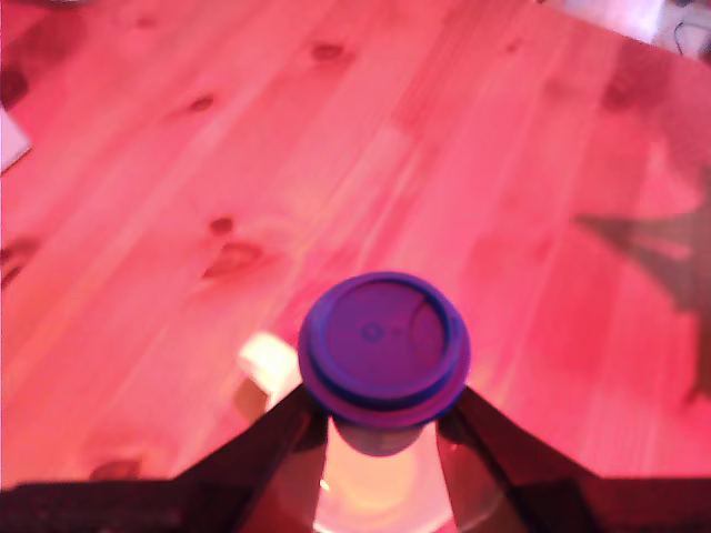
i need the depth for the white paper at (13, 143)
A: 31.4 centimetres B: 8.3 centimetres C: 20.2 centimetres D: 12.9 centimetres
A

